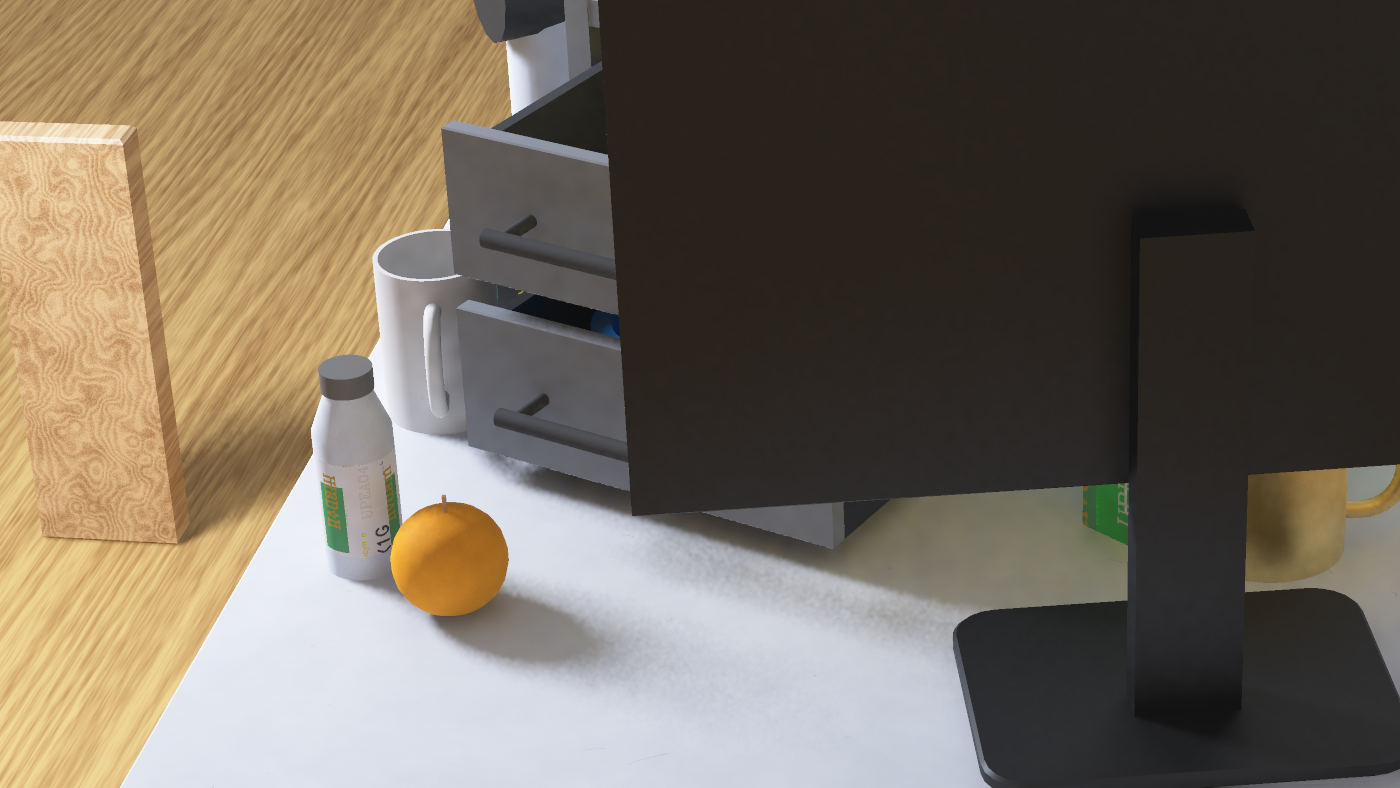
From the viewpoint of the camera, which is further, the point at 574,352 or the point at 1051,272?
the point at 574,352

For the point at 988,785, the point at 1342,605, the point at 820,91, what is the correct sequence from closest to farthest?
the point at 820,91
the point at 988,785
the point at 1342,605

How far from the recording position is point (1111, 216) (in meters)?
1.68

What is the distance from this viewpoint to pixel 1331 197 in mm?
1678

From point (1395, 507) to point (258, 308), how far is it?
2.22 meters

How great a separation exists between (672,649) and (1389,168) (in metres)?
0.47

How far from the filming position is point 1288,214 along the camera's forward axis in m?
1.68

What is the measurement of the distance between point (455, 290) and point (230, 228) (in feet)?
7.13

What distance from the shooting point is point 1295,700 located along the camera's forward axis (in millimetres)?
1785

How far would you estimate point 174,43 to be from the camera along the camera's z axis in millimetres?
4733

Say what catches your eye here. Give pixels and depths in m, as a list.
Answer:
- bottle (355,471): 1.924 m

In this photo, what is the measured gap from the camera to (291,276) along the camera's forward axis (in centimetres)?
406.6

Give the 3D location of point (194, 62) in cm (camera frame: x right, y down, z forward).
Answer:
(-67.7, -44.4, 466.8)

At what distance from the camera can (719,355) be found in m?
1.70

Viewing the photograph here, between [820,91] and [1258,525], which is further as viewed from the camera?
[1258,525]

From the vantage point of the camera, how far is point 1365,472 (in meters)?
2.01

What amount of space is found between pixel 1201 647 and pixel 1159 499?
0.297ft

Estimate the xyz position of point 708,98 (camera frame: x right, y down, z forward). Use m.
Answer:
(0.004, -0.139, 1.637)
